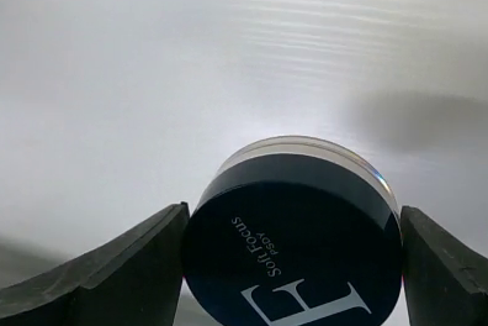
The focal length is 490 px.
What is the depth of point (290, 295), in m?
0.133
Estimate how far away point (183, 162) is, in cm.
26.4
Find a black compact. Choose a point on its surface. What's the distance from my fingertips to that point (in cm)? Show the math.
Where the fingertips would meet: at (292, 218), depth ≈ 14.9 cm
Black compact: at (293, 238), depth ≈ 12.4 cm
Forward = object depth − fingertip depth = 12.4 − 14.9 = -2.5 cm
Right of the fingertips ≈ 0.1 cm
Down from the fingertips ≈ 0.2 cm
Total distance = √(forward² + right² + down²) = √((-2.5)² + 0.1² + 0.2²) = 2.5 cm
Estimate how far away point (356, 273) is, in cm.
12.7
